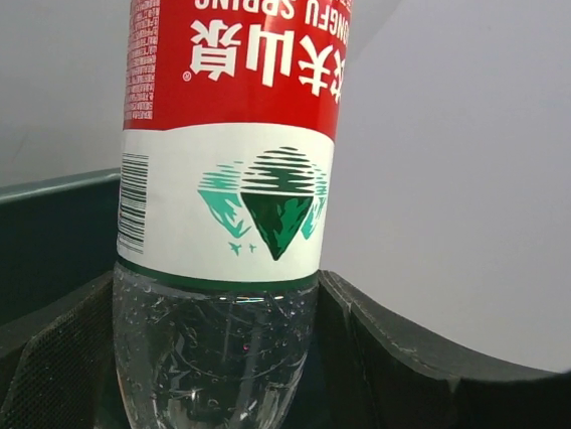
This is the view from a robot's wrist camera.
Say the depth of the spot at pixel <377, 190>. Answer in cm. 74.0 cm
Estimate depth: the spot at pixel <422, 82>. Answer in cm. 69.1 cm
Camera-to-spot at pixel <60, 199> range (cm)? 25.8 cm
depth check: the spot at pixel <250, 227> beyond the spot at pixel <394, 399>? yes
What's the spatial distance between the spot at pixel <60, 199> and the spot at pixel <379, 202> (cm)? 56.5 cm
